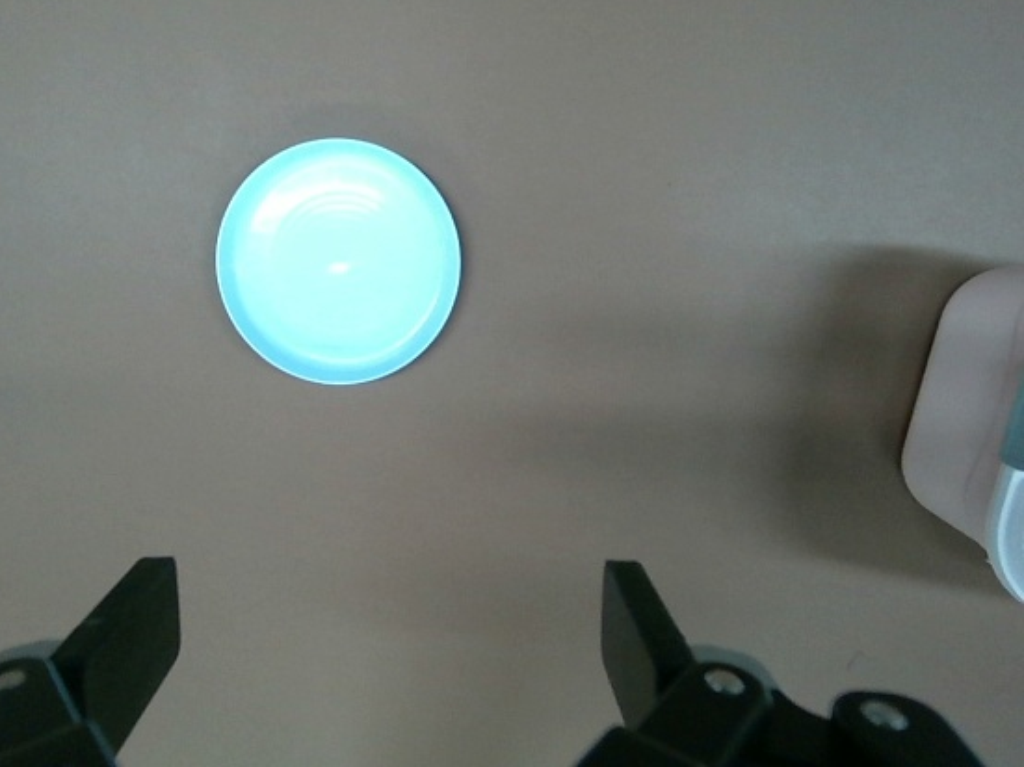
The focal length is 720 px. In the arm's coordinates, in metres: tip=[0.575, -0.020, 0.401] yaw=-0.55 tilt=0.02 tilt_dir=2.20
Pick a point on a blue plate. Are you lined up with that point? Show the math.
Blue plate: at (337, 251)
Going straight down, the gripper lands at: (433, 367)
Error right in the image ≈ -0.072 m
Error up in the image ≈ 0.091 m
Image right, in the arm's axes = (cos(yaw), sin(yaw)) = (cos(-0.55), sin(-0.55)) = (0.853, -0.523)
Image up, in the arm's axes = (-sin(yaw), cos(yaw)) = (0.523, 0.853)
Move = error right · image right + error up · image up = -0.072 · (0.853, -0.523) + 0.091 · (0.523, 0.853) = (-0.014, 0.115) m
New position = tip + move = (0.575, -0.020) + (-0.014, 0.115) = (0.561, 0.095) m
Length of the move = √((-0.014)² + 0.115²) = 0.116 m
Lined up (within 0.02 m)? 0.116 ≥ 0.02, so no
